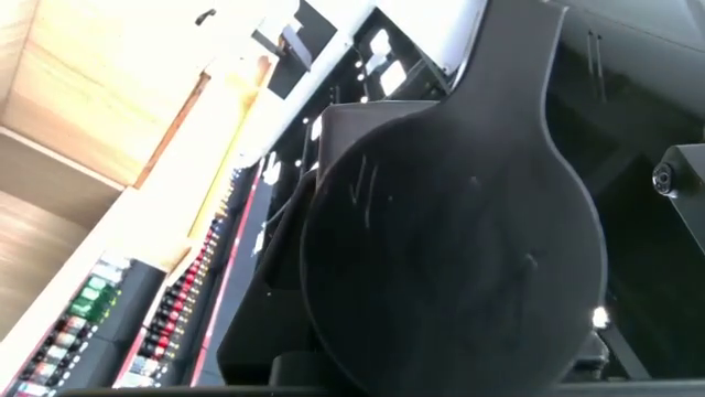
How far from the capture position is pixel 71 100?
656mm

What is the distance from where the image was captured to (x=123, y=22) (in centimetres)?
58.9

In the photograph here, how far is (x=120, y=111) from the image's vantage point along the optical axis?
0.672 metres

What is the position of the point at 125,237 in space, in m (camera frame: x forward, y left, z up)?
(0.845, 0.536, -0.097)

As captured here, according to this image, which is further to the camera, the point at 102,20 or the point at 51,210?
the point at 51,210

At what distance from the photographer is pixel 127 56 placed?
0.619 metres

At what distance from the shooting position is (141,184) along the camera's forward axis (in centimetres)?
75.6

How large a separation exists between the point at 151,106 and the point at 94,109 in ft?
0.352

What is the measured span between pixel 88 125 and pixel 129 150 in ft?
0.264

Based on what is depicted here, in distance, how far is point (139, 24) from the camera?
23.38 inches

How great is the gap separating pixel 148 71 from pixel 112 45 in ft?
0.207

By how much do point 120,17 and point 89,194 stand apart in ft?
1.278

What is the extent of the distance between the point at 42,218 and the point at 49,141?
173 mm

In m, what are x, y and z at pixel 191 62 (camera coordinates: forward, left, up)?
(0.632, 0.283, 0.237)

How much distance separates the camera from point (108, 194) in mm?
770

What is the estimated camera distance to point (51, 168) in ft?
2.380

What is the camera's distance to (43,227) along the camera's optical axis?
0.741 metres

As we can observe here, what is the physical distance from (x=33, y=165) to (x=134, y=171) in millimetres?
192

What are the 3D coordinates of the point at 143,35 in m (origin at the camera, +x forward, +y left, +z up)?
(0.602, 0.351, 0.271)
